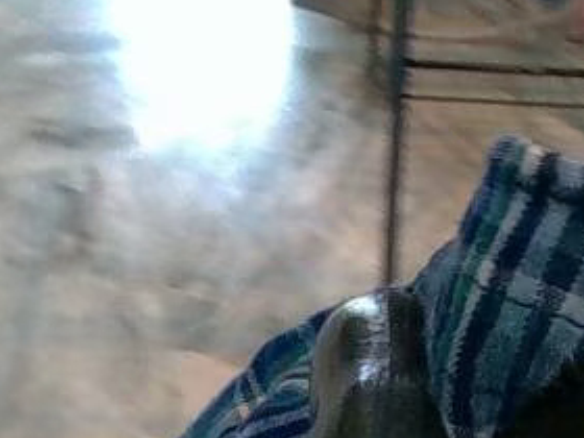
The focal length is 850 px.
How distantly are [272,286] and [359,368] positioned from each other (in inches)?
43.39

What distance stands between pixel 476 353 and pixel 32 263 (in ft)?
3.92

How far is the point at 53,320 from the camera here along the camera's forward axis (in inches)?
44.06

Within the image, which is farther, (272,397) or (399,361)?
(272,397)

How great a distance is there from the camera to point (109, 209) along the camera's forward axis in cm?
130.9

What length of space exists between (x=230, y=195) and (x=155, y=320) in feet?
0.96

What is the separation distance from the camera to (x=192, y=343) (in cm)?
108.5

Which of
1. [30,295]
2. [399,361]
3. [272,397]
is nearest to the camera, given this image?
[399,361]

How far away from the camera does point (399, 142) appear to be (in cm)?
95.5

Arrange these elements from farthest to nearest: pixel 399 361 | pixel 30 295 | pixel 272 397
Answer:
pixel 30 295, pixel 272 397, pixel 399 361

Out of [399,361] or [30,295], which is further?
[30,295]

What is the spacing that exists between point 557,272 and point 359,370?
19mm

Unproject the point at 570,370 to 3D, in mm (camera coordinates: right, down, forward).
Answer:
(24, 13, 71)

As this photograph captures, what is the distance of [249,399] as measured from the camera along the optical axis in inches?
4.81

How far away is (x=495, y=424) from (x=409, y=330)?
0.047ft

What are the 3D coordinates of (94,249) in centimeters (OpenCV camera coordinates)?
(-27.4, 4.5, 123.3)

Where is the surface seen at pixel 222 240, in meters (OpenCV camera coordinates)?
(-0.099, 0.034, 1.253)

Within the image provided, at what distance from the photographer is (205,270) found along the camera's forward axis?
1.20 m

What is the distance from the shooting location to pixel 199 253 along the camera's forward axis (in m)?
1.23

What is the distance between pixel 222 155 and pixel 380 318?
53.37 inches

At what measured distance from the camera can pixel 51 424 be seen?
986mm

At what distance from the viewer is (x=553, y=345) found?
0.07 meters
